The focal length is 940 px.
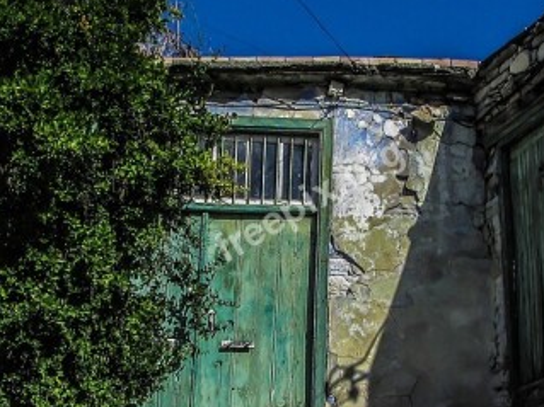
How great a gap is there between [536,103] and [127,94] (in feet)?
11.0

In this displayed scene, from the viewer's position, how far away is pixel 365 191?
8.33 m

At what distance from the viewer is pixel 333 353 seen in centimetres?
785

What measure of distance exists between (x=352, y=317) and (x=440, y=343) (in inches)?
31.6

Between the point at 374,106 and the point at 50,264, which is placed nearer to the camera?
the point at 50,264

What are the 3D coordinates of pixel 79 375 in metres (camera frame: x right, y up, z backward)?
(-1.28, -1.15, -6.29)

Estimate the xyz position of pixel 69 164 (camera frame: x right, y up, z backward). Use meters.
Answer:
(-1.37, 0.26, -6.53)

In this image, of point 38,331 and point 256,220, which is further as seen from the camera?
point 256,220

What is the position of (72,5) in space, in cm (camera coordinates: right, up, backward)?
(-145, 144, -712)

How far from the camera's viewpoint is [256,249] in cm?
811

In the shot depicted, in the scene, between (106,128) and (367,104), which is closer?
(106,128)

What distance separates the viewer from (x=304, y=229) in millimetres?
8225

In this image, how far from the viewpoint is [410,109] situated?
338 inches

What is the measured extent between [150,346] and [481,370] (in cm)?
295

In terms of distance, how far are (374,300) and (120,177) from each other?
2.57m

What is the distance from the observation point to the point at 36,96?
660 centimetres

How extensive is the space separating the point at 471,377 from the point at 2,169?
13.5 ft

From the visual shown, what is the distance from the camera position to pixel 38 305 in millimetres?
6243

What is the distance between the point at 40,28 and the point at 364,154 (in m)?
3.03

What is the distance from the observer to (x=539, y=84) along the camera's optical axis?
7.67 m

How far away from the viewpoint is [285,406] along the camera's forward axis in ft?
25.3
